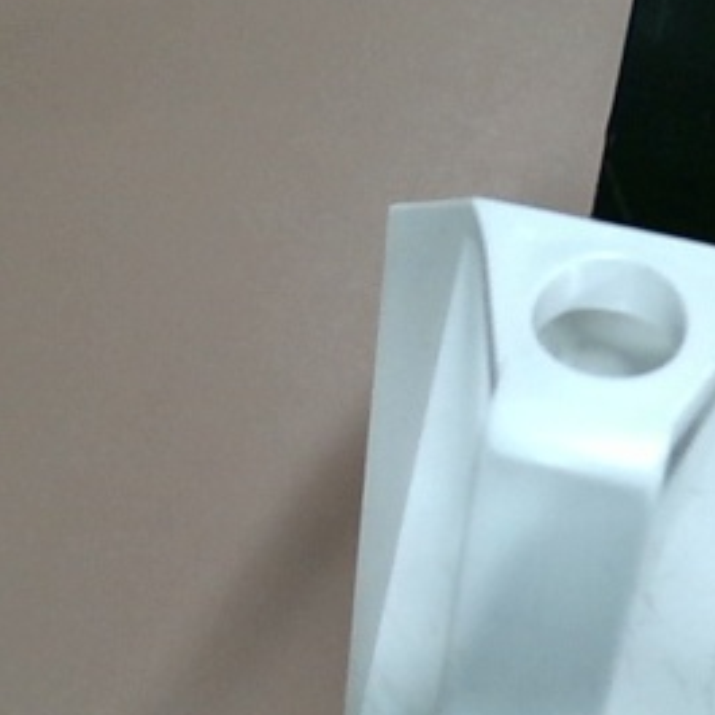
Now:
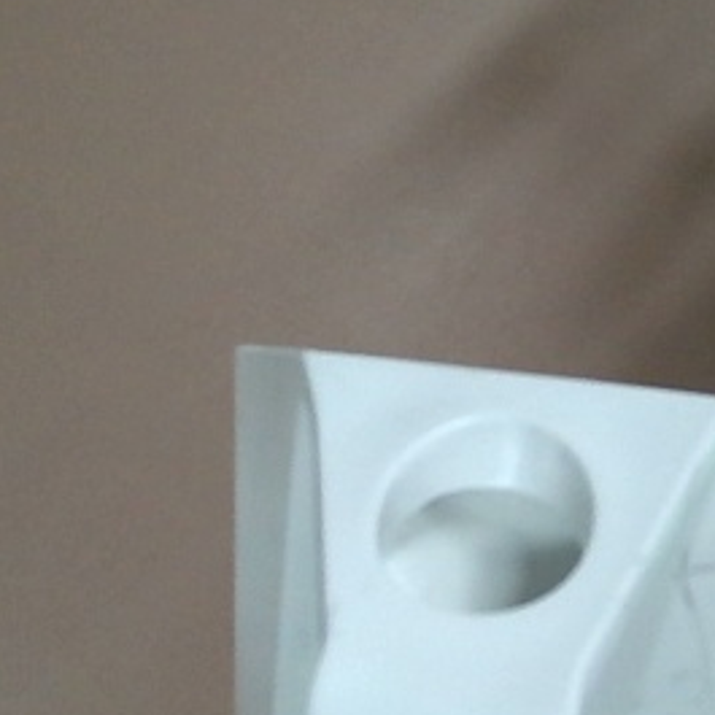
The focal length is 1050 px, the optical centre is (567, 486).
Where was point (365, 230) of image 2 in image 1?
[289, 289]
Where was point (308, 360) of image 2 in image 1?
moved
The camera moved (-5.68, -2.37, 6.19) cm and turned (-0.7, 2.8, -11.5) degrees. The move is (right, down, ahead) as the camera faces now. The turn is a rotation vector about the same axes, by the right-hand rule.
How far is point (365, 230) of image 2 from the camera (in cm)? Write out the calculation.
In image 1: (289, 289)
Lens distortion: small
Corrected for the turn = (289, 289) rotated by (0.7, -2.8, 11.5) degrees = (280, 216)
Parallax in x = 280 − 365 = -85 px
Pixels from centre = 280 − 567 = -287 px
Depth = (focal length × move right − pixels from centre × move ahead) ÷ parallax = (1050 × (-5.68) − (-287) × 6.19) ÷ (-85) = (-5964 − (-1776.53)) ÷ (-85) = -4187.47 ÷ (-85) = 49.3 cm
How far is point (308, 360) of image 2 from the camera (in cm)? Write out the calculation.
In image 1: it moved, so can't triangulate
Estimated depth ≈ 11.5 cm
